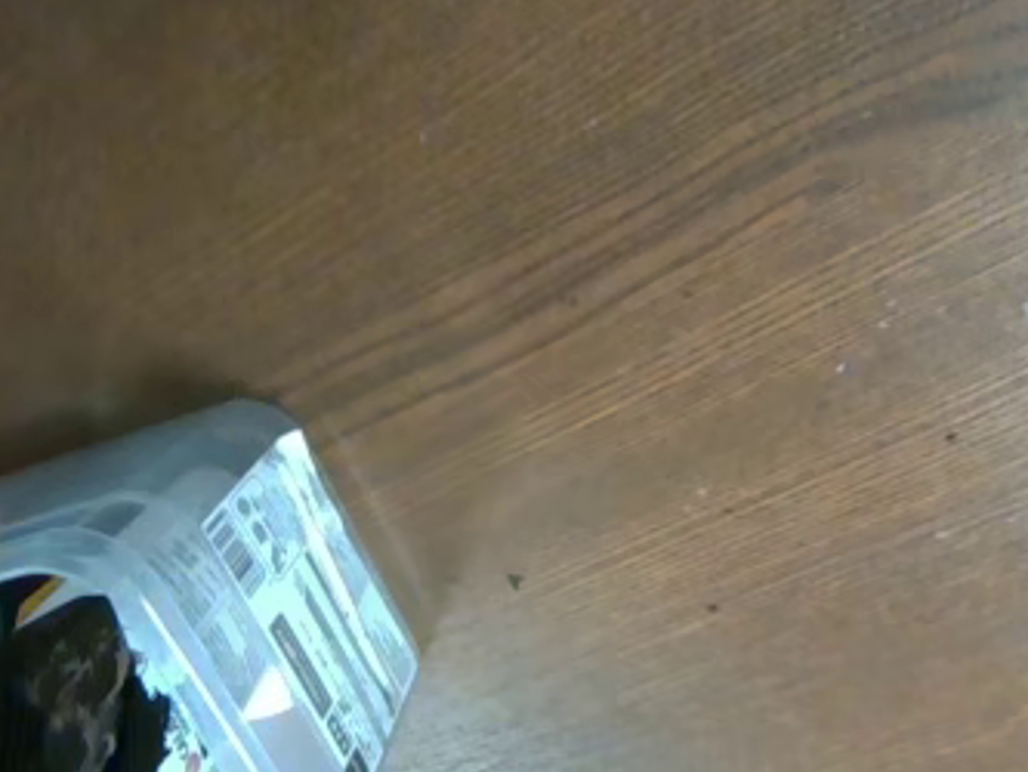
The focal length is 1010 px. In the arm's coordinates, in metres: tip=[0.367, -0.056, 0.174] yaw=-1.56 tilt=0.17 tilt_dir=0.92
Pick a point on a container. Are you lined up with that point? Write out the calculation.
Container: pixel (180, 520)
Spot straight below the gripper: (705, 202)
Gap right in the image ≈ -0.121 m
Gap up in the image ≈ -0.068 m
Image right, in the arm's axes = (cos(yaw), sin(yaw)) = (cos(-1.56), sin(-1.56)) = (0.011, -1.000)
Image up, in the arm's axes = (-sin(yaw), cos(yaw)) = (1.000, 0.011)
Move = gap right · image right + gap up · image up = -0.121 · (0.011, -1.000) + (-0.068) · (1.000, 0.011) = (-0.069, 0.120) m
Goal = tip + move = (0.367, -0.056) + (-0.069, 0.120) = (0.298, 0.064) m
Length of the move = √((-0.069)² + 0.120²) = 0.138 m
Lined up (within 0.02 m)? 0.138 ≥ 0.02, so no
